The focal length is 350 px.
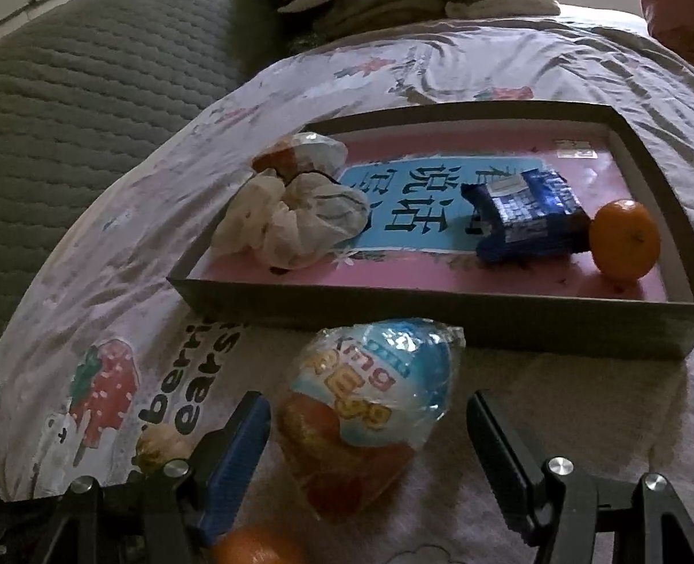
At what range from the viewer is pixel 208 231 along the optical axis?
0.813ft

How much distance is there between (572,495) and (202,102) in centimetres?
109.0

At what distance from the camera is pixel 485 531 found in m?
0.092

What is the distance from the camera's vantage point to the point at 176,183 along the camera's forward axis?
44.2 cm

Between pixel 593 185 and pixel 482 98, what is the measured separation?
0.210 meters

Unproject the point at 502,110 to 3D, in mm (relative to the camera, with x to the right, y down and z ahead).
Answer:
(133, -153, 261)

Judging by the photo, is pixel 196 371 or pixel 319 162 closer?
pixel 196 371

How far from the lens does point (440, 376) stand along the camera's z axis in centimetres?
10.8

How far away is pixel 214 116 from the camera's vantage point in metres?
0.644

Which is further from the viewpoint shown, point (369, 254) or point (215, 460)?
point (369, 254)

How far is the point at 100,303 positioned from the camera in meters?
0.297

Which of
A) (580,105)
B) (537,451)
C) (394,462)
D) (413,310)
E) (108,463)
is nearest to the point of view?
(537,451)

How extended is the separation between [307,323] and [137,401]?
128 millimetres

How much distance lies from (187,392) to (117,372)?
85mm

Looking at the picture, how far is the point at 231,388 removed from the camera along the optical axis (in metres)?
0.173

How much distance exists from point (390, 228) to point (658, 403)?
0.177 m

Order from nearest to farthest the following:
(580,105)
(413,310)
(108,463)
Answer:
(413,310) < (108,463) < (580,105)

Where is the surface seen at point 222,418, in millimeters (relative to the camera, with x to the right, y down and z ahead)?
(-64, 68, 161)

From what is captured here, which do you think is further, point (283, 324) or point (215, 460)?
point (283, 324)

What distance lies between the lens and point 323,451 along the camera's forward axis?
0.311ft

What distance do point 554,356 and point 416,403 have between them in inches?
2.88

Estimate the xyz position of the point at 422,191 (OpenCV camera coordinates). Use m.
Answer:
(0.052, -0.063, 0.235)

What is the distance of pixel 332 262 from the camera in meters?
0.212
